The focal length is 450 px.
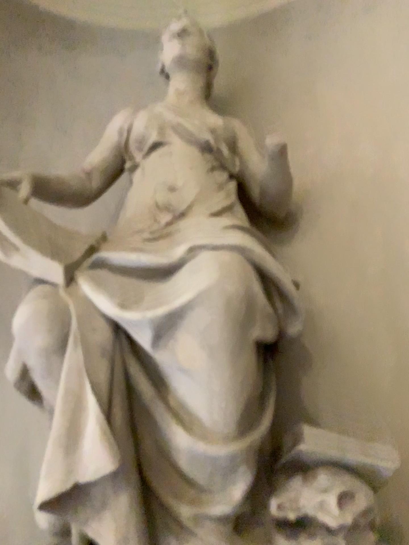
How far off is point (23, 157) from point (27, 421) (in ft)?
5.54

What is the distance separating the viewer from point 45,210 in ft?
9.13

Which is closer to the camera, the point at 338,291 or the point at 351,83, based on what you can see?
the point at 338,291

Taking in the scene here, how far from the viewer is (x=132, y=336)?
4.68 ft

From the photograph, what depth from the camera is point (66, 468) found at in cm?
133

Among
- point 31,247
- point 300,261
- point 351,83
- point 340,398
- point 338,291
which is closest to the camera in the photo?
point 31,247

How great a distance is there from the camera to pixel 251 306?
1.44 meters

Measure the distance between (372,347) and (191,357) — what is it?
125cm

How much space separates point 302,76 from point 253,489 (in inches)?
102

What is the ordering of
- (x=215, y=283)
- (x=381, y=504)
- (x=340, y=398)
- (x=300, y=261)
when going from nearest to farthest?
1. (x=215, y=283)
2. (x=381, y=504)
3. (x=340, y=398)
4. (x=300, y=261)

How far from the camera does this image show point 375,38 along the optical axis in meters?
2.79

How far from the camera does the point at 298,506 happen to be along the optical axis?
149 centimetres

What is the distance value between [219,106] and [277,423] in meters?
2.24

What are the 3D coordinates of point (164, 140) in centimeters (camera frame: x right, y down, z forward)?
(-22, -68, 234)

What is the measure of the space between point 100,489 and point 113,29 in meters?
3.40

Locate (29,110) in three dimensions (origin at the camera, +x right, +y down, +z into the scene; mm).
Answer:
(-1216, -1111, 3111)

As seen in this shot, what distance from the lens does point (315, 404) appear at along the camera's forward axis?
7.64 feet

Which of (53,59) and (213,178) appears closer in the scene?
(213,178)

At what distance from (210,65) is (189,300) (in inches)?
81.3

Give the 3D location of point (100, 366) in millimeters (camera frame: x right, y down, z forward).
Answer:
(-339, 307, 1447)

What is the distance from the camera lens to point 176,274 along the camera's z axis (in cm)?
151

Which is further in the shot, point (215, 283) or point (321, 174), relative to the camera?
point (321, 174)

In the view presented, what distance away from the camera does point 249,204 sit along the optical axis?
2.73 m
